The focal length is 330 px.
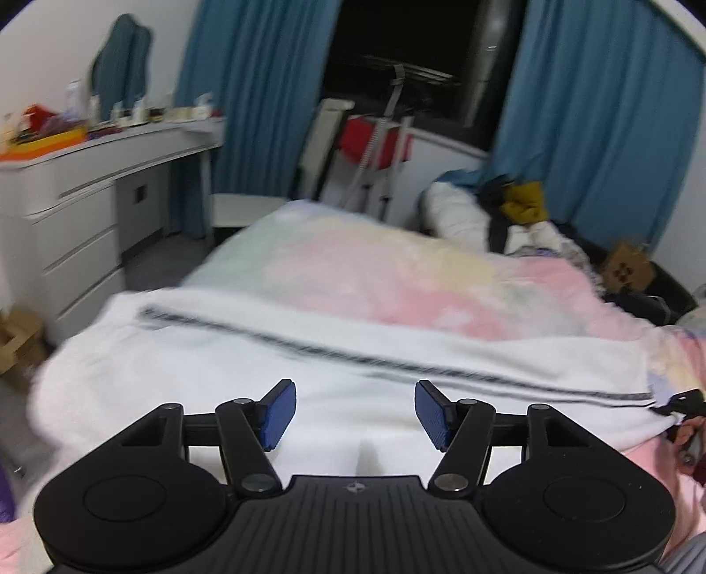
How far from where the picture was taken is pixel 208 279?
0.491 m

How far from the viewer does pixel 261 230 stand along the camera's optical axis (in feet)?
2.169

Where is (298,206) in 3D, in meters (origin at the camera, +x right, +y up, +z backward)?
(-0.146, 0.254, -0.792)

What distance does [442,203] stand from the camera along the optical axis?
1.432 metres

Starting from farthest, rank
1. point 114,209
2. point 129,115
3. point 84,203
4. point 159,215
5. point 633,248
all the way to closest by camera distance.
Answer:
1. point 159,215
2. point 633,248
3. point 129,115
4. point 114,209
5. point 84,203

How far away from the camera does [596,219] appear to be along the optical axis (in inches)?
66.35

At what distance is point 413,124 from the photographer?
66.50 inches

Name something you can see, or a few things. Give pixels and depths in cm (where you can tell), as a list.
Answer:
- pastel bedspread (397, 274): 66.3 cm
- white garment (274, 366)

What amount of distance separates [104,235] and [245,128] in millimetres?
1113

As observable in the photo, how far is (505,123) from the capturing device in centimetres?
138.8

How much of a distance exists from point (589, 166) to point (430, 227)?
1.242 meters

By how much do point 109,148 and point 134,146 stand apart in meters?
0.139

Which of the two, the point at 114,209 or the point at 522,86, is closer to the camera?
the point at 114,209

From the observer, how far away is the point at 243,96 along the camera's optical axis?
1.560 meters

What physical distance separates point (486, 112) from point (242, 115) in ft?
4.820

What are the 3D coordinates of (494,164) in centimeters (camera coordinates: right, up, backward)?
(73.2, 76.4, -153.3)

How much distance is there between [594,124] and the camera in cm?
136.6

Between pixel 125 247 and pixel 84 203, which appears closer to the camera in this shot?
pixel 84 203
